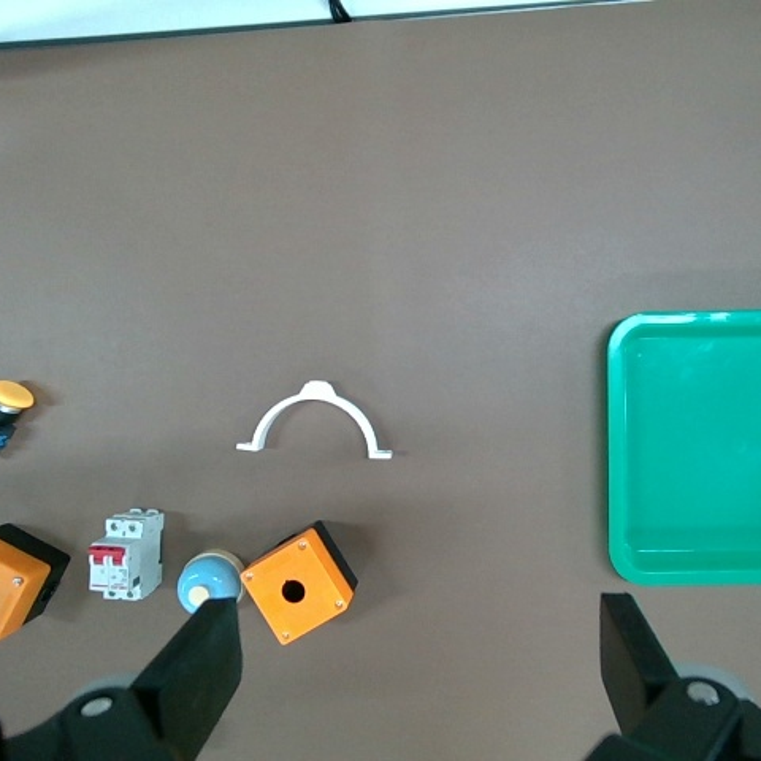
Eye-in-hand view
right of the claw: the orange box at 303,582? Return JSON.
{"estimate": false}
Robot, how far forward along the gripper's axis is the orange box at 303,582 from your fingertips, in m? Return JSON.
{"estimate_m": 0.38}
